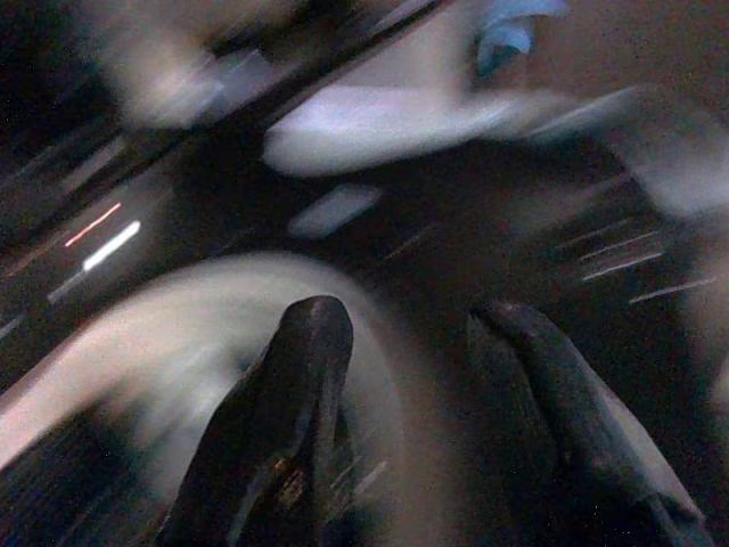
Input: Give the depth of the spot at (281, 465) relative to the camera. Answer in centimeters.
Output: 6.2cm.
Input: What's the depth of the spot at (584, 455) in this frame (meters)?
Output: 0.060m.
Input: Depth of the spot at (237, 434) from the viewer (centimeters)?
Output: 6.4cm.
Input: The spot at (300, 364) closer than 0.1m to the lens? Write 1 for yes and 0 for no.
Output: 1
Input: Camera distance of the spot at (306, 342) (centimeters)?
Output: 7.6cm.
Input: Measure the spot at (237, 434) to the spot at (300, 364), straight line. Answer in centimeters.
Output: 1.4cm.
